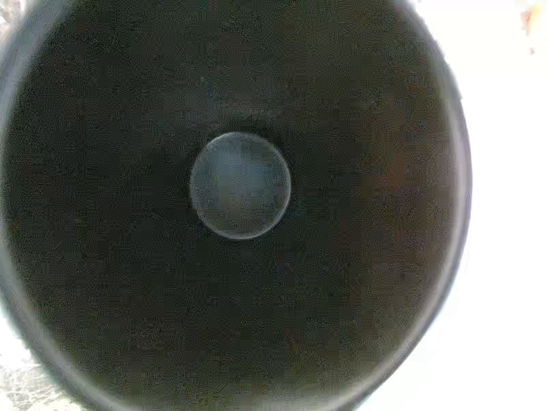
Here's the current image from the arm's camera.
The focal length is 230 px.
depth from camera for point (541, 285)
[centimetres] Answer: 20.2 centimetres
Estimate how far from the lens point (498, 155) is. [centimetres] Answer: 17.8 centimetres
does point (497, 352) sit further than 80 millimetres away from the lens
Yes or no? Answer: Yes
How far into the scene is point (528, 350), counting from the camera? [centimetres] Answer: 20.9 centimetres
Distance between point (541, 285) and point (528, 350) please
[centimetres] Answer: 5.7 centimetres
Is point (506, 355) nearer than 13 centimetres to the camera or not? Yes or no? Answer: No
